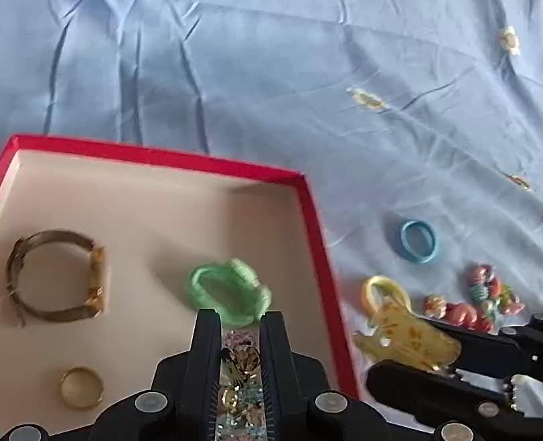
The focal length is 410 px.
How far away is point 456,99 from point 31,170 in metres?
0.51

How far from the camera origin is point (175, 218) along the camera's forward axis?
0.27 m

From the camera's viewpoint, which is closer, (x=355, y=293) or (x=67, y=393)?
(x=67, y=393)

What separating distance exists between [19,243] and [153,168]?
4.17 inches

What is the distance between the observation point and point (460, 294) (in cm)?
30.1

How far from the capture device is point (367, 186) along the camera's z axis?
0.34 m

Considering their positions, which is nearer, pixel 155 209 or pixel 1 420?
pixel 1 420

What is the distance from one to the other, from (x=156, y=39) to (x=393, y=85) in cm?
28.0

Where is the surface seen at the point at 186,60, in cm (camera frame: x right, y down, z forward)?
(-8.4, -16.2, 39.0)

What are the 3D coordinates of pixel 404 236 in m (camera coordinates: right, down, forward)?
(0.107, 0.013, 0.321)

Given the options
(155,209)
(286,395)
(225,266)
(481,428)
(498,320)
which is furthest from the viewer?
(498,320)

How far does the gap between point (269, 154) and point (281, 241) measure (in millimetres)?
90

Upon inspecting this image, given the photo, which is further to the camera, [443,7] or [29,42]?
[443,7]

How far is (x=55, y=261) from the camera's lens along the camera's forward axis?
216mm

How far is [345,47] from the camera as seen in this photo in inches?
18.32

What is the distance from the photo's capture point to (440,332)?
15.8 cm

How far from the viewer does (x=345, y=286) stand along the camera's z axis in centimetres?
27.9

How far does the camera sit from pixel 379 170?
1.147 ft

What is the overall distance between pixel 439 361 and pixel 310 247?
0.440 feet

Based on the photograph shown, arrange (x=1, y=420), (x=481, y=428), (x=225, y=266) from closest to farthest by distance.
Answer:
1. (x=481, y=428)
2. (x=1, y=420)
3. (x=225, y=266)

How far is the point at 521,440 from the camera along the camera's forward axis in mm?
93

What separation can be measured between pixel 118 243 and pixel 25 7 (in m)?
0.28

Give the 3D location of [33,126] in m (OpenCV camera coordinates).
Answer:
(-0.201, -0.081, 0.304)
